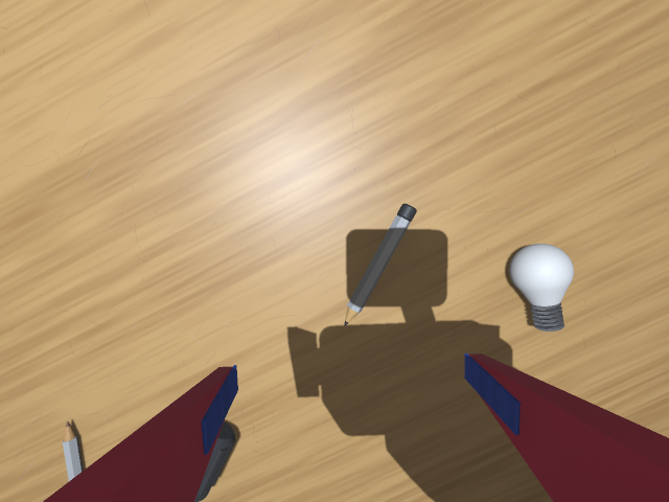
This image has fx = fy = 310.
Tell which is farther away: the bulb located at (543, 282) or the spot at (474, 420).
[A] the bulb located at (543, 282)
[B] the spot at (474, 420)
B
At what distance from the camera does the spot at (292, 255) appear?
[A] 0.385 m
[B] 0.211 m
B
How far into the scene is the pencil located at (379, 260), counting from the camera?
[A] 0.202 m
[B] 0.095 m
A
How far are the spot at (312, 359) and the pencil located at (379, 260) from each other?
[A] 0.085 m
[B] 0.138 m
A
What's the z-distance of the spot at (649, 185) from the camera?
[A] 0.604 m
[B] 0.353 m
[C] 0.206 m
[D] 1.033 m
C
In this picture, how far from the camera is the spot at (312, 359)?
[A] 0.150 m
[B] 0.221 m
B
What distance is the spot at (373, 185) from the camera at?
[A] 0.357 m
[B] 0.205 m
B
